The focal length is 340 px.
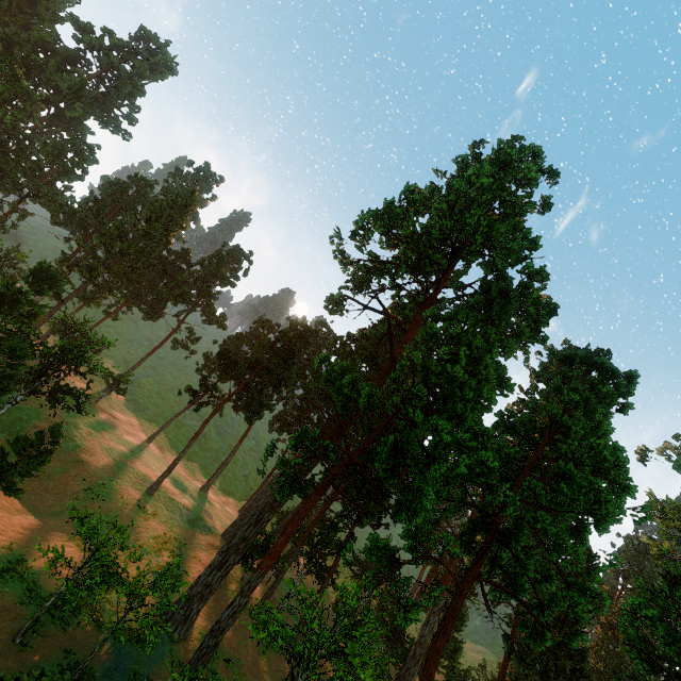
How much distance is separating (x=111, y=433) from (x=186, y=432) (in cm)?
1978

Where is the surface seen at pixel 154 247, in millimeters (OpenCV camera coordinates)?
(-30827, -15458, 56531)

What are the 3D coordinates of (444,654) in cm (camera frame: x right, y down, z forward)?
(1158, 3509, 3800)

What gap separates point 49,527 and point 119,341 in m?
55.6

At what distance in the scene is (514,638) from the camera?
110 ft

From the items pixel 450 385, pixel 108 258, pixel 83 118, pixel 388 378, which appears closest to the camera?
pixel 450 385

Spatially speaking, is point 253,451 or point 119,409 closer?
point 119,409

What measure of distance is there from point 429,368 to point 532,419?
766cm

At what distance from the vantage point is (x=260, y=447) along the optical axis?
2943 inches

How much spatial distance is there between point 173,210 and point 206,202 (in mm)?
16136

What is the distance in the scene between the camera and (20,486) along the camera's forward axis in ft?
85.9

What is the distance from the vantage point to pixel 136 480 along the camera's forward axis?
110 ft

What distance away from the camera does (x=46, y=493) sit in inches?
1059

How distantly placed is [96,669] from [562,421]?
87.2 feet

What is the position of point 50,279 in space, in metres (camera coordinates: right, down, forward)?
(-28.53, -6.02, 33.50)

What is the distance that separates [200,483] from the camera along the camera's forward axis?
48.2m

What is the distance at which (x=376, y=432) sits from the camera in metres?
20.1

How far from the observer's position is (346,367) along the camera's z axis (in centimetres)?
2242

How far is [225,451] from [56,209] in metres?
46.8

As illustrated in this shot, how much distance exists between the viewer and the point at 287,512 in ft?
171

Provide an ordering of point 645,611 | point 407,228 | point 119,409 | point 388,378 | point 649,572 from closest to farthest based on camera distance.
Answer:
point 645,611 → point 388,378 → point 407,228 → point 119,409 → point 649,572

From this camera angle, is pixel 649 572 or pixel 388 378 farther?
pixel 649 572

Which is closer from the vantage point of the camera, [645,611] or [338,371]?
[645,611]
